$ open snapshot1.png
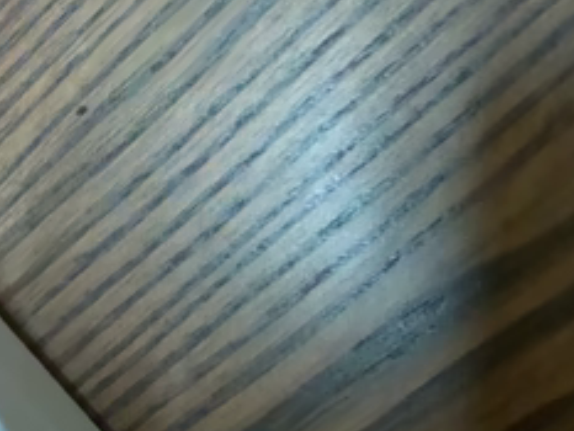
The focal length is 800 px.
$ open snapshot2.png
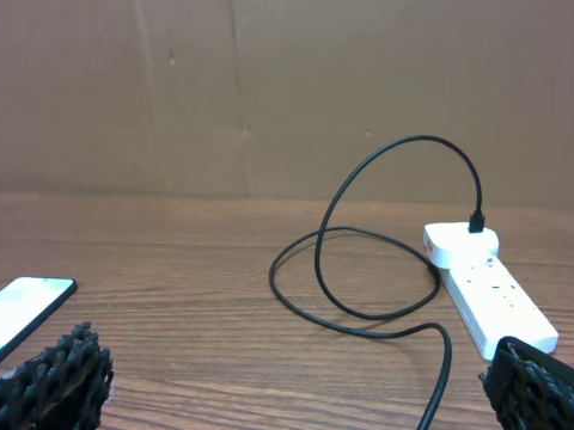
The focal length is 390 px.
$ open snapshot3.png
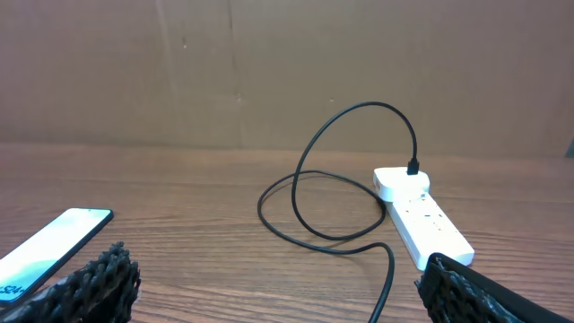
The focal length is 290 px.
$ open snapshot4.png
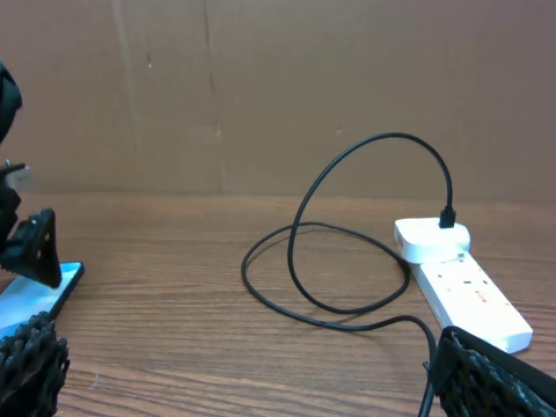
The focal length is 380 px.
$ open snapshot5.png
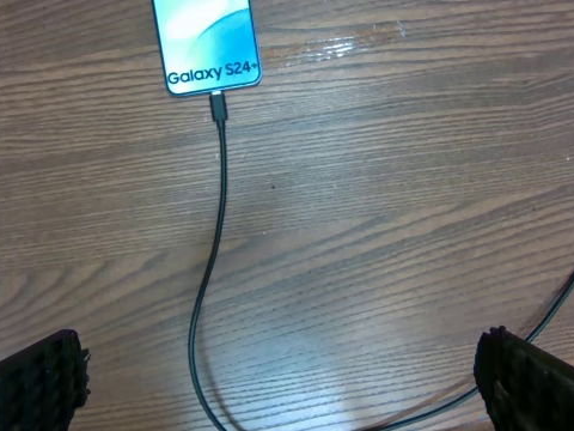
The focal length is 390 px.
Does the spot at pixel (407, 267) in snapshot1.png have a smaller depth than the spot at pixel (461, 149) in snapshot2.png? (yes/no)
Yes

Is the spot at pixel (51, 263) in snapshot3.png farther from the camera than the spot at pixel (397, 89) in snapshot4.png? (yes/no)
No

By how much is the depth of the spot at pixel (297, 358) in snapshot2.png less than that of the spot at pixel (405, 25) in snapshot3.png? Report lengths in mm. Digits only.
178

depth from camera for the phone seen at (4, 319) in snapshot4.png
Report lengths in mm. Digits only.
356

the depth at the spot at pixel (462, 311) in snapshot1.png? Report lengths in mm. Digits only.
106

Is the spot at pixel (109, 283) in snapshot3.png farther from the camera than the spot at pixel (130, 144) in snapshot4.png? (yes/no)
No

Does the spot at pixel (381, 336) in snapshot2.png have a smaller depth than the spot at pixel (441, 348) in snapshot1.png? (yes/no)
No

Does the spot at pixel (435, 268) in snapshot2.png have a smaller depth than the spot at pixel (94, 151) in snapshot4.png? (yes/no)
Yes

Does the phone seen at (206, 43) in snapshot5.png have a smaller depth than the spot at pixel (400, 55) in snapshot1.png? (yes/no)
No

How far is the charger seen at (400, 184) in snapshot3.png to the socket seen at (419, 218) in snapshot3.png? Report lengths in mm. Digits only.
52

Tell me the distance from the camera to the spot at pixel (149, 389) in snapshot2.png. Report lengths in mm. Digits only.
312

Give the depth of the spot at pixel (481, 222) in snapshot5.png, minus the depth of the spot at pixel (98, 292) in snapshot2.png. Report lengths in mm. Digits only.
-103

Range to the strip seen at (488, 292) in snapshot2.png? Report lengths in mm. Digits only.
352

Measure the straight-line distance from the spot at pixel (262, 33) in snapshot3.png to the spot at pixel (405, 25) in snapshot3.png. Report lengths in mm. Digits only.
256

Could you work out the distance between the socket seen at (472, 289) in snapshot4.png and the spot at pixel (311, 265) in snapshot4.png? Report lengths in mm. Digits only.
167

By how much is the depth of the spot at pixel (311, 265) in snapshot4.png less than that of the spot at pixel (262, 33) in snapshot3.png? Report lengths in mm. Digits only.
97

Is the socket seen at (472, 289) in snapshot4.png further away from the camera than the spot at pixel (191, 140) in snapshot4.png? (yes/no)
No

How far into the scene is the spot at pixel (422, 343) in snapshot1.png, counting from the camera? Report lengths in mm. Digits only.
107

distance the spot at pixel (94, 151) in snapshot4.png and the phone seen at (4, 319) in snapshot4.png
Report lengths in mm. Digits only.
367

